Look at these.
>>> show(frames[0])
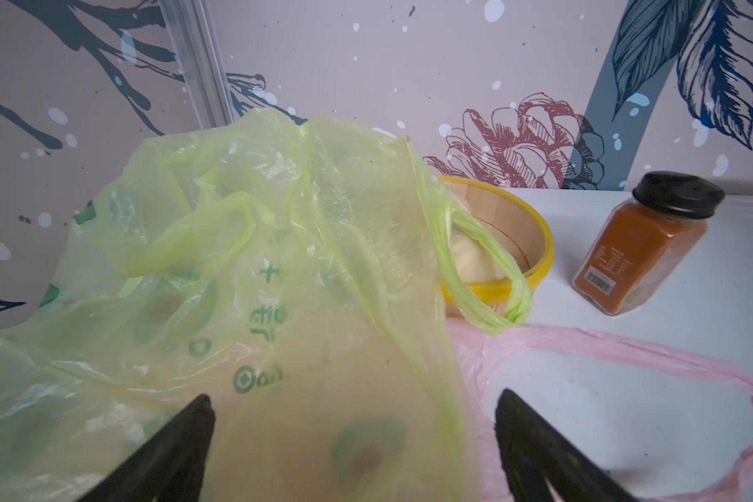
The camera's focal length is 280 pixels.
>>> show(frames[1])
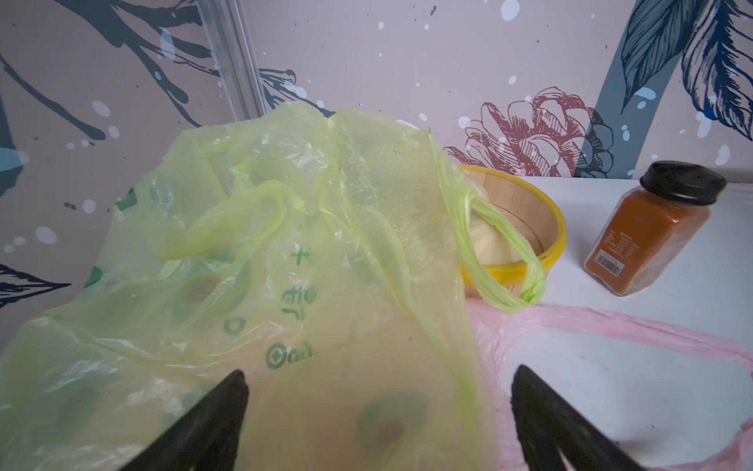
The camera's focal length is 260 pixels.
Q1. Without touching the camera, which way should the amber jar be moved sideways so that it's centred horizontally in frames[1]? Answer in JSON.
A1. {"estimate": "left"}

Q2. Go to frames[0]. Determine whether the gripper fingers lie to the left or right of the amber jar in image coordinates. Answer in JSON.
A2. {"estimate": "left"}

